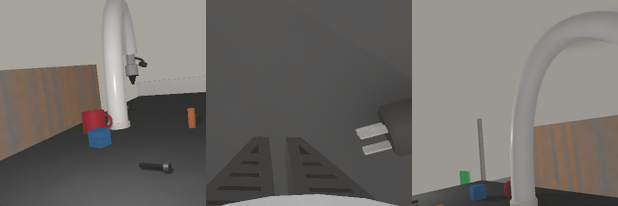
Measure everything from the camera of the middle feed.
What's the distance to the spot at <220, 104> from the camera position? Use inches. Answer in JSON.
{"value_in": 10.0}
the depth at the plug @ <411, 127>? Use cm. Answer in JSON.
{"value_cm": 24.4}
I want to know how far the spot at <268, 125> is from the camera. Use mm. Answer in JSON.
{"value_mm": 269}
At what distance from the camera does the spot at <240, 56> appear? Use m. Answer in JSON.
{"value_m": 0.237}
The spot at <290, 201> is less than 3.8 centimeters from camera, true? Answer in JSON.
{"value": false}
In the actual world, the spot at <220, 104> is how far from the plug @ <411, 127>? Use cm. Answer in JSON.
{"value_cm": 12.0}
